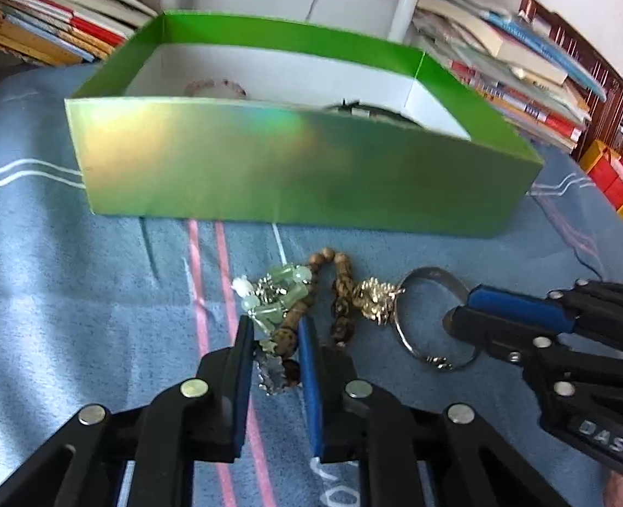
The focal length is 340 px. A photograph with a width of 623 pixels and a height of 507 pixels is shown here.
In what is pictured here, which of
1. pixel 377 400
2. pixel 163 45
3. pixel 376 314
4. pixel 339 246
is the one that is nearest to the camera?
pixel 377 400

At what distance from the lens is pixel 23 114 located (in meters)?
0.198

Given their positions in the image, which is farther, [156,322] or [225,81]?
[225,81]

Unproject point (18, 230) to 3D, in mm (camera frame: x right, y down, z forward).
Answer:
(-163, -11, 135)

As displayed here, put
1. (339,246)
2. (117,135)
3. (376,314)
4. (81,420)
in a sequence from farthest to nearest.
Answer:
(339,246), (376,314), (117,135), (81,420)

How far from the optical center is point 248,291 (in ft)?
0.493

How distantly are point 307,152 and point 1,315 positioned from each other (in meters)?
0.170

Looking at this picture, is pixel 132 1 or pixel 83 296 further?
pixel 132 1

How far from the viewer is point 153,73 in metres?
0.230

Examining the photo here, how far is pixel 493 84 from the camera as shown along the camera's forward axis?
1.214ft

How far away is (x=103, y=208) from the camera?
15.7 centimetres

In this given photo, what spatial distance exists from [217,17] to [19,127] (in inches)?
8.06

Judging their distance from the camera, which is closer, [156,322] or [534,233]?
[156,322]

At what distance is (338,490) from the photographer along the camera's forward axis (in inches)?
4.24

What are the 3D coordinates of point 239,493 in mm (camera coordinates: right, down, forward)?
(-24, 89, 99)

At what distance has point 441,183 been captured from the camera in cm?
17.9

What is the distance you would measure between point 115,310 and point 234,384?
8.4 cm

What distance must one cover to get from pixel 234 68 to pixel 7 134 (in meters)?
0.220

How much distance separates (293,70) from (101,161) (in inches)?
8.88

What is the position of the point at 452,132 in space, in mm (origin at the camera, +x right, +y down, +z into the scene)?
(132, -108, 275)

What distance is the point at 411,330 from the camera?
165 mm

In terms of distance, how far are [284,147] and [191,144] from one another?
43 millimetres

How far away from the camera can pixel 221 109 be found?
127 mm
